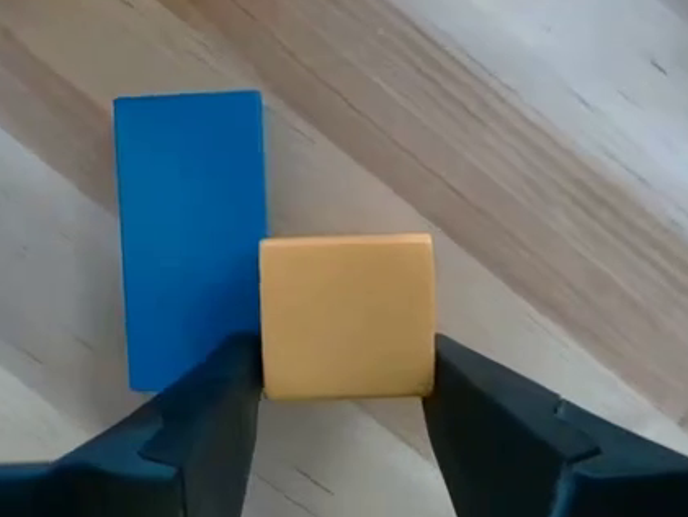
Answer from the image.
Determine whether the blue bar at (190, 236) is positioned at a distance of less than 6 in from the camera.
Yep
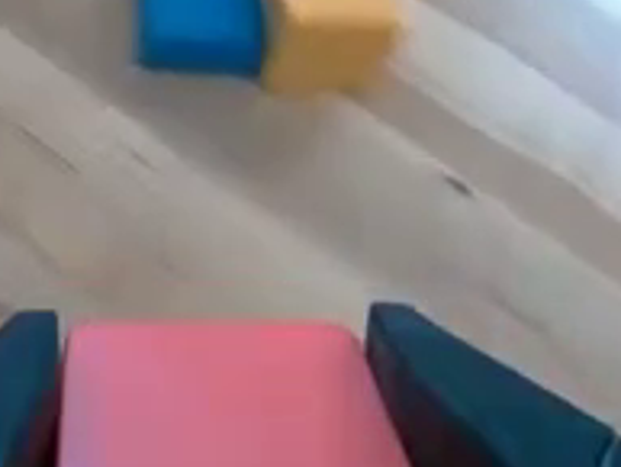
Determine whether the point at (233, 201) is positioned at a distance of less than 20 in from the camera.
Yep
